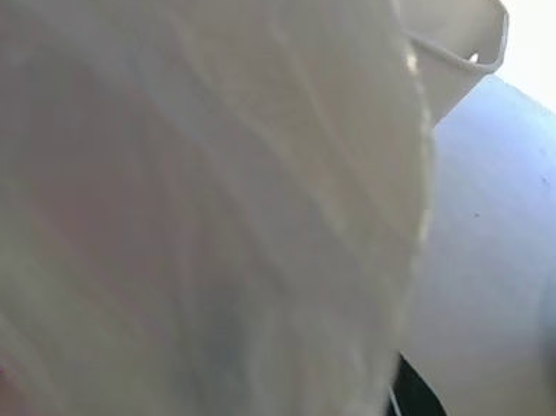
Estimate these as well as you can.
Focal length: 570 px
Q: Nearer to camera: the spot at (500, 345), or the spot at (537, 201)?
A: The spot at (500, 345)
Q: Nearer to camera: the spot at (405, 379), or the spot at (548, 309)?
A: The spot at (405, 379)
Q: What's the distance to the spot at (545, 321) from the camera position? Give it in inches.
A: 13in
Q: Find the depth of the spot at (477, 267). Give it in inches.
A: 14in
